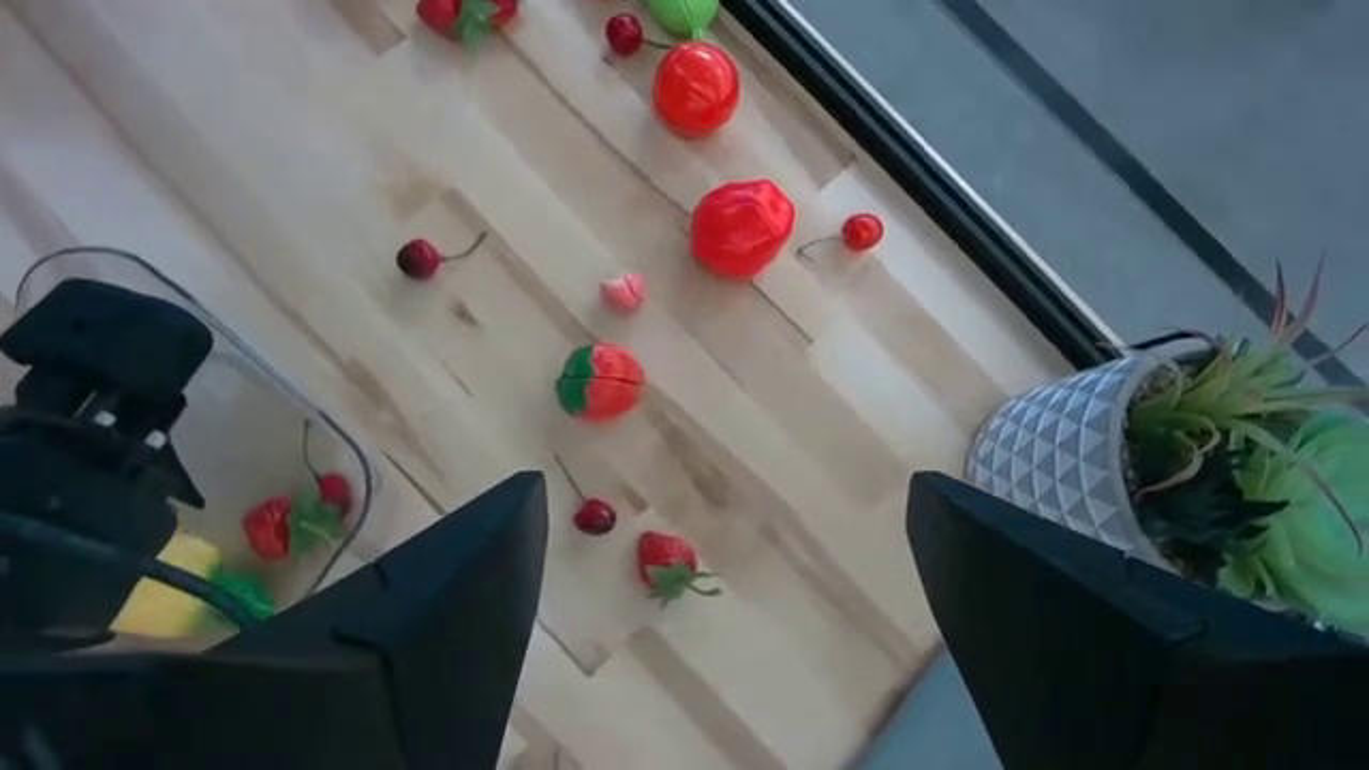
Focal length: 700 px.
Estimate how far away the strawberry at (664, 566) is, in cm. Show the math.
Physical span ≈ 3.2 cm
Opposite edges: (637, 571), (697, 561)
Apparent span = √((697 − 637)² + (571 − 561)²) = 61 px
Distance from the camera = focal length × physical span / apparent span = 700 × 3.2 / 61 = 36.7 cm
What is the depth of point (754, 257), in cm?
40.4
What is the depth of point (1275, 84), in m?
1.773
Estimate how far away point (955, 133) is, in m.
1.548
